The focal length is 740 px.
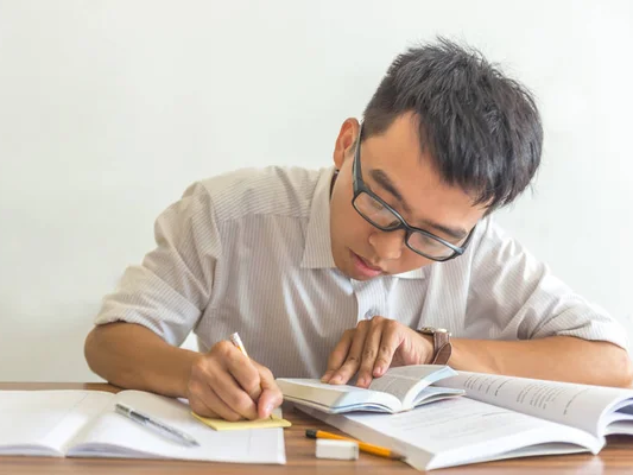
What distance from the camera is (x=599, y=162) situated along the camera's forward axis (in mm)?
2443

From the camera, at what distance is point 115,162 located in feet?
7.02

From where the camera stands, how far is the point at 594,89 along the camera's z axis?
2.43m

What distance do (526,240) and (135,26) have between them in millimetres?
1378

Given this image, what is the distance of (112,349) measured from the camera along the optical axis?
134 centimetres

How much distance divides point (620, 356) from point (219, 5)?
1.46 meters

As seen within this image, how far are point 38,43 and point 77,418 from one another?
1.43 metres

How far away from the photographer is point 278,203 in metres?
1.61

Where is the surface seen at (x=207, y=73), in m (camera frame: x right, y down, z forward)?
(-0.32, -0.49, 2.19)

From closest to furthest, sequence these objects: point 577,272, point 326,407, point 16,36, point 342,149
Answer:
point 326,407 → point 342,149 → point 16,36 → point 577,272

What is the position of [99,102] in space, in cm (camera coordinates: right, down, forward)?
(-62, -39, 213)

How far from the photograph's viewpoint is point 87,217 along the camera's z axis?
83.5 inches

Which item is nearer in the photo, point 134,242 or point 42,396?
point 42,396

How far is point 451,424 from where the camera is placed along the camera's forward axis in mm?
981

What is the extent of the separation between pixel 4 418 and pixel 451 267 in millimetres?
1015

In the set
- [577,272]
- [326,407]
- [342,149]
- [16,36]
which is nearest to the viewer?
[326,407]

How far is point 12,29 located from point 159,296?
1.08 metres

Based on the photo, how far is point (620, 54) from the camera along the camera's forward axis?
8.03ft

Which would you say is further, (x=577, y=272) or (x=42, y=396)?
(x=577, y=272)

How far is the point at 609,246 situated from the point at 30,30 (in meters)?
1.91

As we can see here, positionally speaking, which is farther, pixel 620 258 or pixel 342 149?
pixel 620 258

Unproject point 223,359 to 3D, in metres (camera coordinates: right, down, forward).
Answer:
(-0.13, 0.17, 1.05)

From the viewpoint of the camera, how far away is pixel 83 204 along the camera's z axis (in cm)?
212
